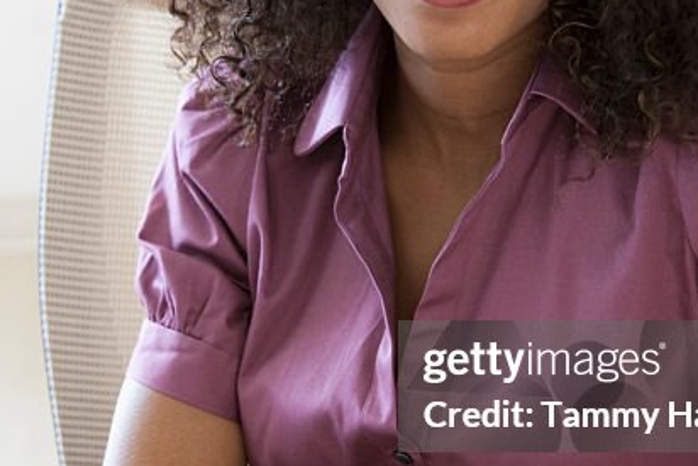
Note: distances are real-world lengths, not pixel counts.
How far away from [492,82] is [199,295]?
25cm

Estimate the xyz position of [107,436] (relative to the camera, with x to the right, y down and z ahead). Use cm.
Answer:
(-18, 15, 138)

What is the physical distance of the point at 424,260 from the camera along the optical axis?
125 centimetres

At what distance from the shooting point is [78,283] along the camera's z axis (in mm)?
1357

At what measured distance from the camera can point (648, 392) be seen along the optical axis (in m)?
1.17

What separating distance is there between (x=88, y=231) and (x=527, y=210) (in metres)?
0.34

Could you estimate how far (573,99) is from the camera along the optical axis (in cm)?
120

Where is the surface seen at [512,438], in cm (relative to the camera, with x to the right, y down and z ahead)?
(10, 13, 118)

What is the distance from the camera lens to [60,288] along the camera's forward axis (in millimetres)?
1352

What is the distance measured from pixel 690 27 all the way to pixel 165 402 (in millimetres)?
420

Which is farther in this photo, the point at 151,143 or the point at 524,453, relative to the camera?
the point at 151,143

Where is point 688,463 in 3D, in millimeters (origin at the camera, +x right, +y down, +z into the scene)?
(212, 144, 1177)

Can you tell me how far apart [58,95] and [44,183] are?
0.07 metres

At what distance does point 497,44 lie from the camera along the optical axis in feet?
4.01

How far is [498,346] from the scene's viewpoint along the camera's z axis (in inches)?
47.0

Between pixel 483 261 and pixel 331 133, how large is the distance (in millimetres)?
145

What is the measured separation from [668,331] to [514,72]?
0.22m

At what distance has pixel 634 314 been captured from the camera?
1155 mm

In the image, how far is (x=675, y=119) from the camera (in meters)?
1.15
